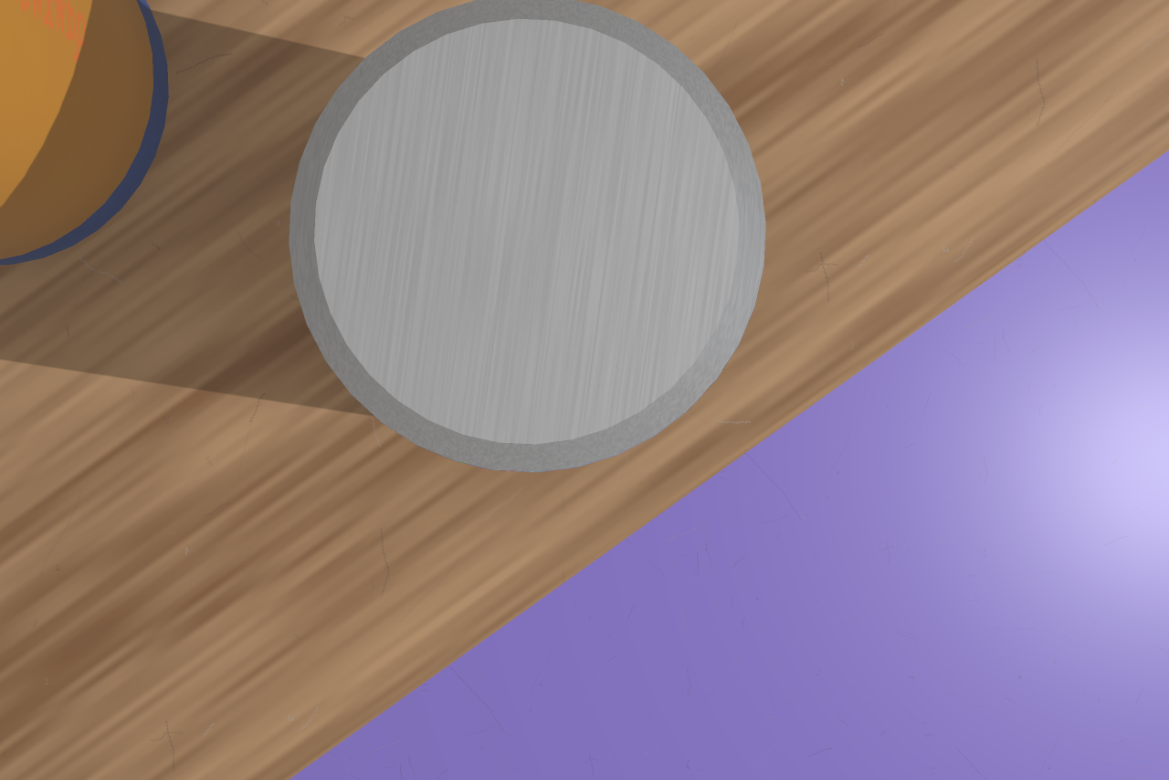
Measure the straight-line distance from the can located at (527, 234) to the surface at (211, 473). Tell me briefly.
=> About 5.7 inches, straight-line.
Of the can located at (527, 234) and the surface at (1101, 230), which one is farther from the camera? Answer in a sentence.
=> The farther one is the surface at (1101, 230).
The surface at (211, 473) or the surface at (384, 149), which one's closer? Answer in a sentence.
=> The surface at (384, 149) is nearer.
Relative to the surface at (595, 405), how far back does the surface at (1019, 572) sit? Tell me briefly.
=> Roughly 40.4 inches farther from the camera.
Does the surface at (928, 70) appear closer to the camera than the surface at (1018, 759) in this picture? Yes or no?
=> yes
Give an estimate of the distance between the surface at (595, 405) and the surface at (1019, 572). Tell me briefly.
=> ~42.1 inches
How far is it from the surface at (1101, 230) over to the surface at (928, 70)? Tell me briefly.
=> 37.0 inches or so.
